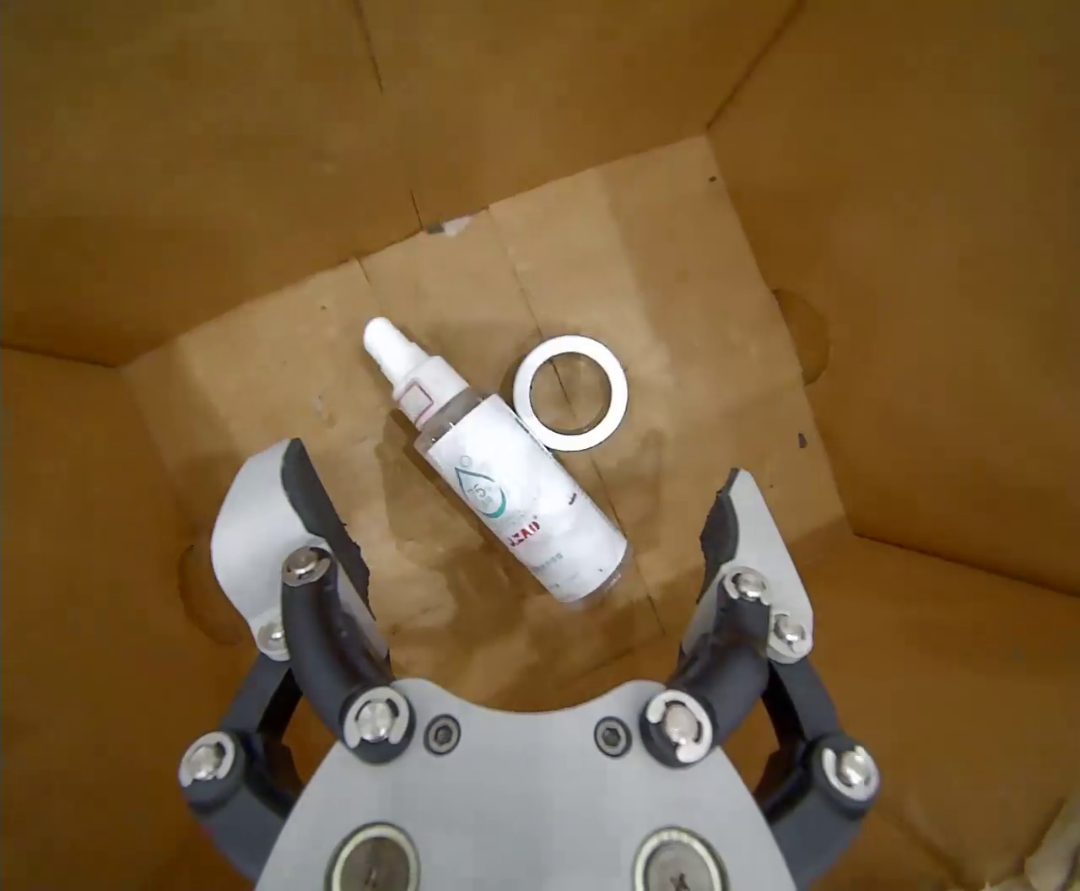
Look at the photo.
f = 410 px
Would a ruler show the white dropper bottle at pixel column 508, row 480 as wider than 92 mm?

Nope

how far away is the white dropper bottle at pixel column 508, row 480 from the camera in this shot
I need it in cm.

Roughly 14.9 cm

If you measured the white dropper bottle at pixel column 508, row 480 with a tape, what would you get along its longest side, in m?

Roughly 0.141 m

